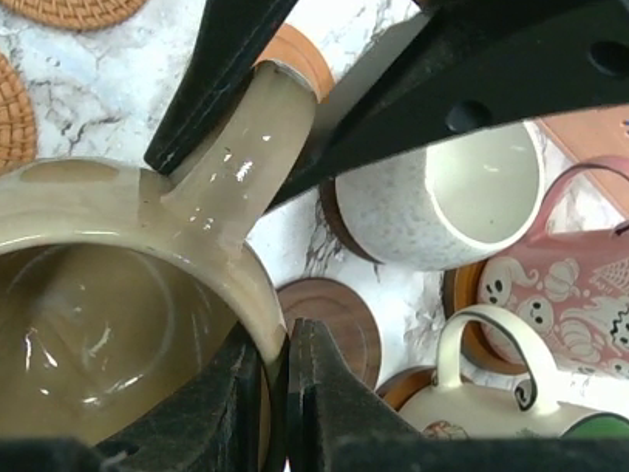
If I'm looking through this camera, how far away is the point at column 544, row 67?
about 9.5 centimetres
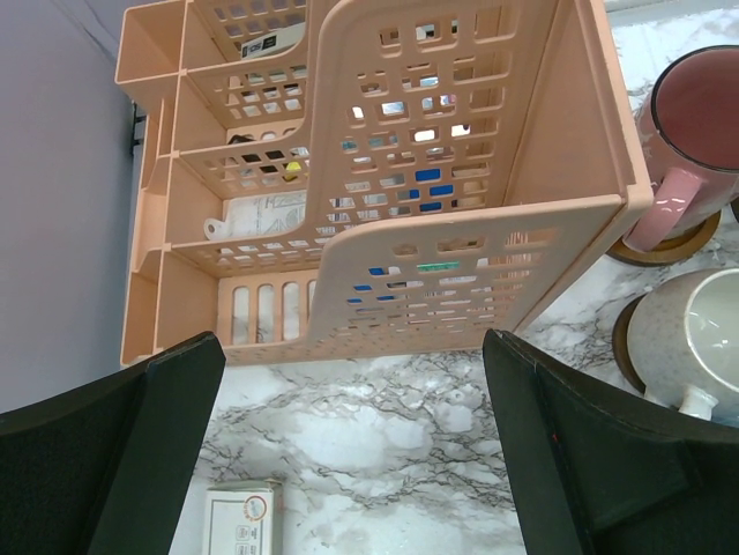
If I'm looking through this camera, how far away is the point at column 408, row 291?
about 18.9 centimetres
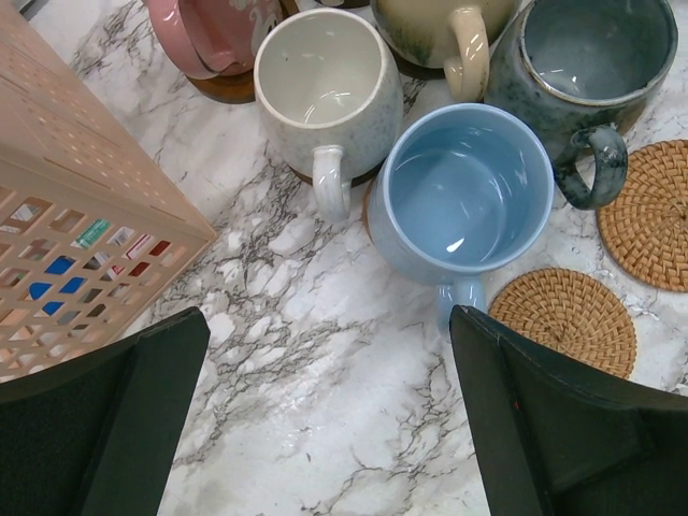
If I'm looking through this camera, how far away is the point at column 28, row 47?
about 31.5 centimetres
